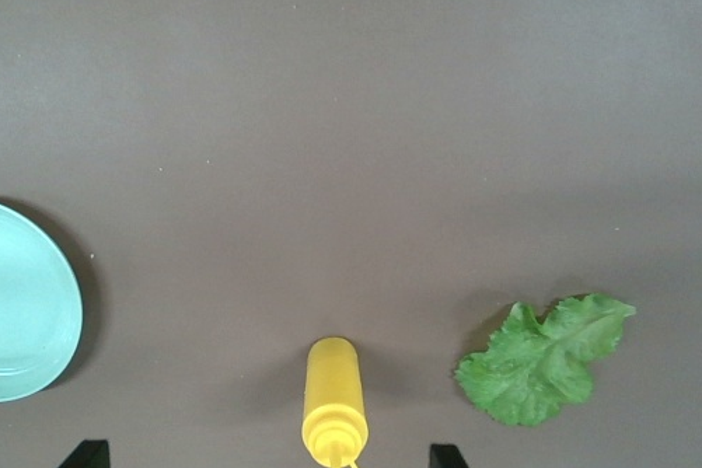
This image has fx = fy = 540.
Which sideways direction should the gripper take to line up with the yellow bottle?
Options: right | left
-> right
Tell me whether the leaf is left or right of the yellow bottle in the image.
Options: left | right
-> right
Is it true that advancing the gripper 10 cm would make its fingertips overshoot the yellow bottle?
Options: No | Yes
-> No
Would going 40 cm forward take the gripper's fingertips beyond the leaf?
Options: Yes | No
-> Yes
